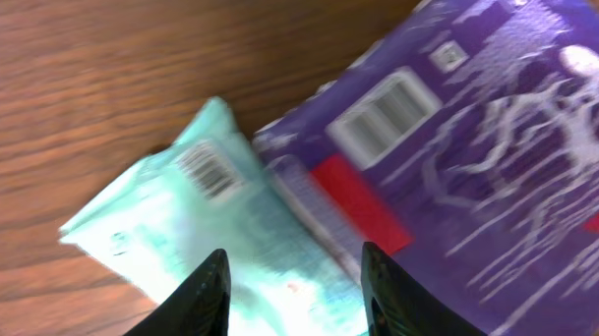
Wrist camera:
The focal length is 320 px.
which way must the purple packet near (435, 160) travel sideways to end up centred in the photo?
left

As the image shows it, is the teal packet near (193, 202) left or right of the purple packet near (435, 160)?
left

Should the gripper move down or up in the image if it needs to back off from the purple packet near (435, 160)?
down

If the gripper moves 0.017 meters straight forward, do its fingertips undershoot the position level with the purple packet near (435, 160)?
yes

